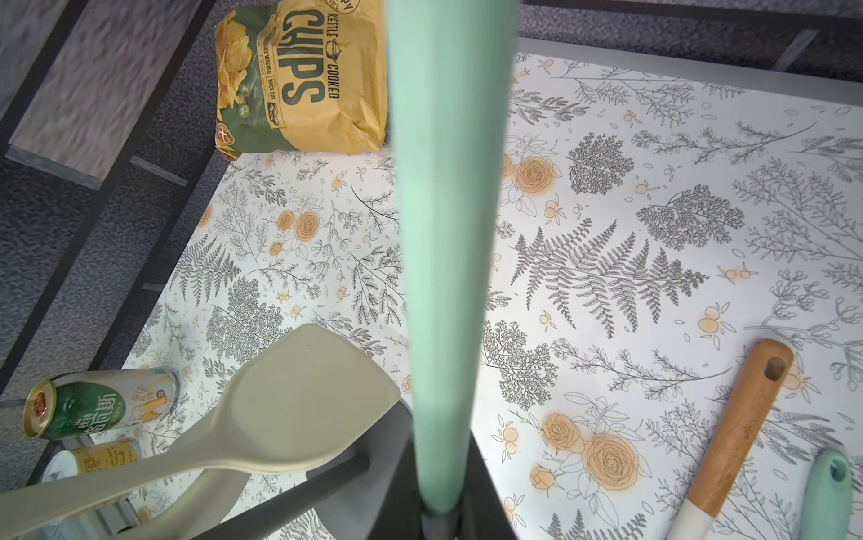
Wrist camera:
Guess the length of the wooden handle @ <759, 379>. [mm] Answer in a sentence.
Tip to tip, the wooden handle @ <759, 379> measures about 125mm.
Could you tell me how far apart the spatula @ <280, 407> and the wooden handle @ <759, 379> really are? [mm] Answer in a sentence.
The segment joining the spatula @ <280, 407> and the wooden handle @ <759, 379> has a length of 325mm.
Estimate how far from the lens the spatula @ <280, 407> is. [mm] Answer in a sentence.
The camera sees the spatula @ <280, 407> at a depth of 173mm.
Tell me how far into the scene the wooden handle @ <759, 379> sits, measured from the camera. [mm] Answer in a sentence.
The z-distance from the camera to the wooden handle @ <759, 379> is 216mm.
